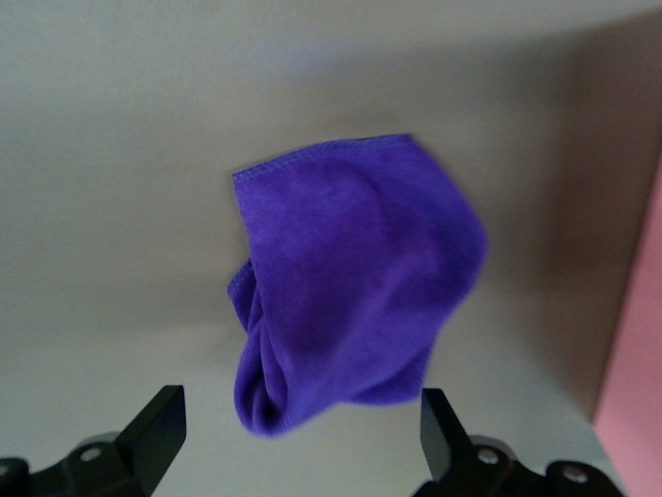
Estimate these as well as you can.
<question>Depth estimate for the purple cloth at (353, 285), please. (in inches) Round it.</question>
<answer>approx. 9 in</answer>
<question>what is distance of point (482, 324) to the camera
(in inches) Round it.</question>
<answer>approx. 10 in</answer>
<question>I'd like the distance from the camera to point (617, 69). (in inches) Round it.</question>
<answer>approx. 7 in</answer>
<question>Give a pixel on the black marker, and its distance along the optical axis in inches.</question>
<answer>black marker not visible</answer>
